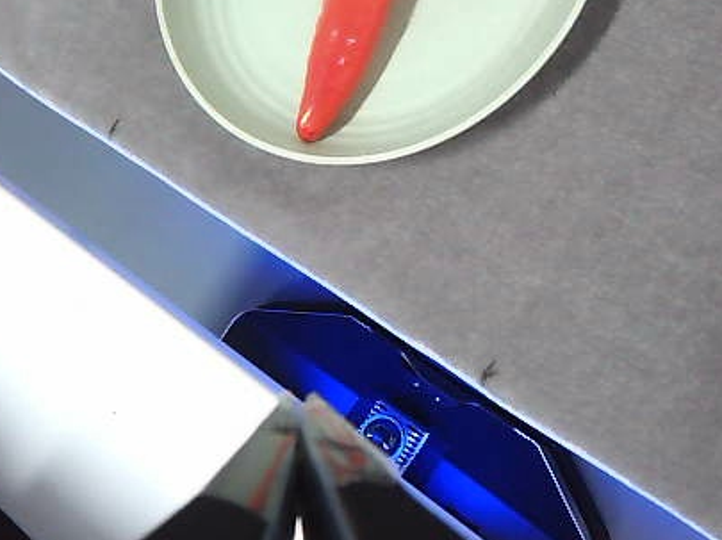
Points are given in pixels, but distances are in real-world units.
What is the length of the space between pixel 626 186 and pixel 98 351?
24.9 cm

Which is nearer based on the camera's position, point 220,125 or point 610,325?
point 610,325

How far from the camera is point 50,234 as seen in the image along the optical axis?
40.0 centimetres

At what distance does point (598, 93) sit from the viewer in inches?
13.13

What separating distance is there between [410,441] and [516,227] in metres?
0.643

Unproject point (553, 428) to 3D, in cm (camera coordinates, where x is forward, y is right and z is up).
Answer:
(32.1, 7.5, -6.2)

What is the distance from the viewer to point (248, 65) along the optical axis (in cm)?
37.1

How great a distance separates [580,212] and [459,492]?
0.654 m

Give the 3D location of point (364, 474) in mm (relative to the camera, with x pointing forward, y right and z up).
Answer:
(103, 0, -26)

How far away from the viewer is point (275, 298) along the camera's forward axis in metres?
1.120

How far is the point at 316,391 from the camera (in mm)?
977

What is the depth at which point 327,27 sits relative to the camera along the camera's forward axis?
0.345 metres

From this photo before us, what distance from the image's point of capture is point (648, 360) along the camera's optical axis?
31.4 centimetres

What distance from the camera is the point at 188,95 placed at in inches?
15.22

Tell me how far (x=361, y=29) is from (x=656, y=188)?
13.6cm

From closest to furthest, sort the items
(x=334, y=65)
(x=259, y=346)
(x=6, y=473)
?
1. (x=334, y=65)
2. (x=6, y=473)
3. (x=259, y=346)

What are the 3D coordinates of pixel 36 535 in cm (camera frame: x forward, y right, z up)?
(38.4, -15.8, -13.0)

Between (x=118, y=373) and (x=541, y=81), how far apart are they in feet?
0.764

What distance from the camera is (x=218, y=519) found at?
90 mm

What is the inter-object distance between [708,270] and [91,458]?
0.281 metres

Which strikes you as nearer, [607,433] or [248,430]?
[607,433]

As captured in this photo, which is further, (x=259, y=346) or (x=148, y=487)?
(x=259, y=346)

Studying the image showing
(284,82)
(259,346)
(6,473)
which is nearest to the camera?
(284,82)
